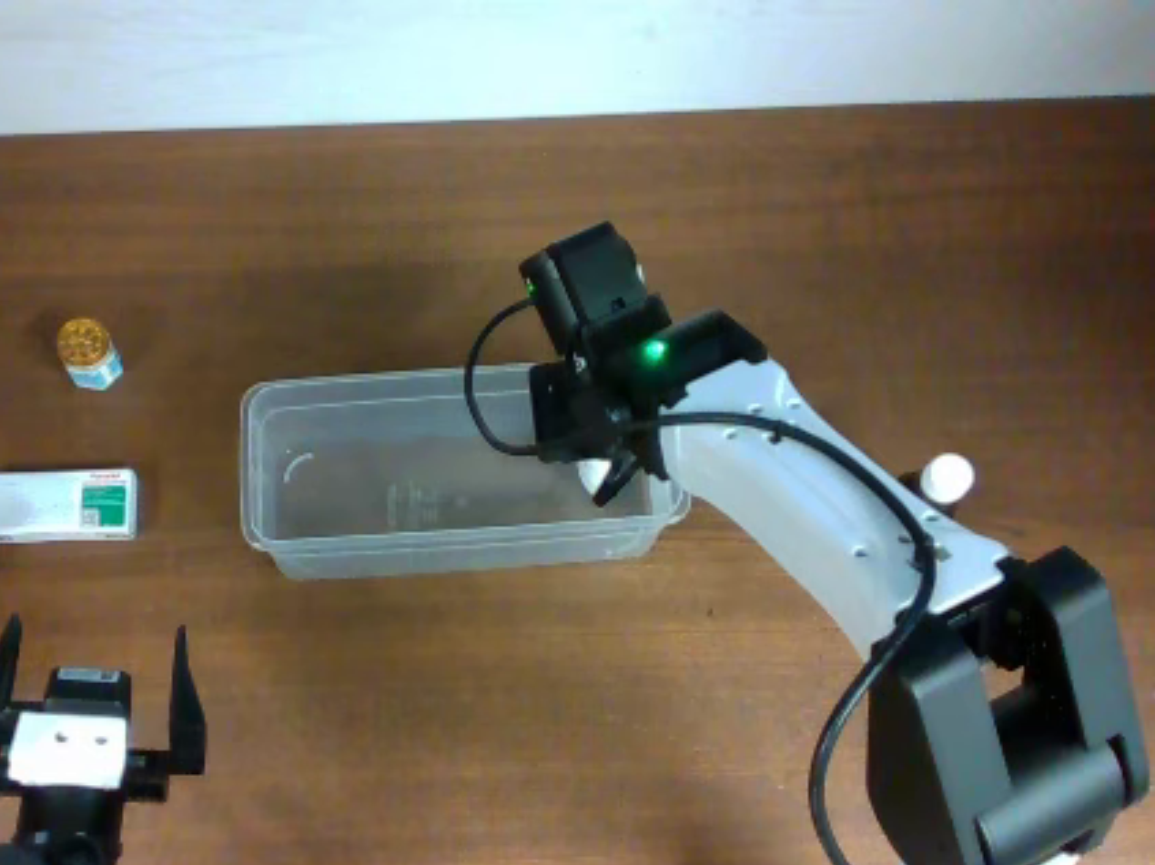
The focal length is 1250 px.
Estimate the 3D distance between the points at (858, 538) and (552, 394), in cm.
31.9
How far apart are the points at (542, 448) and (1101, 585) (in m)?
0.39
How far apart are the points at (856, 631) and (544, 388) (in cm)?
32.6
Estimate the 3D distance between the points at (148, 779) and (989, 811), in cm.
44.0
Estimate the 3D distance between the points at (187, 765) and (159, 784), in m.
0.04
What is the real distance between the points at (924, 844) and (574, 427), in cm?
37.2
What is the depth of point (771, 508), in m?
0.56
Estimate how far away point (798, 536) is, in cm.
54.5
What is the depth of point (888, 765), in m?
0.50
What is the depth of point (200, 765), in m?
0.75
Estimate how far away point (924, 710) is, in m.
0.46
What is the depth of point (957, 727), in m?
0.46
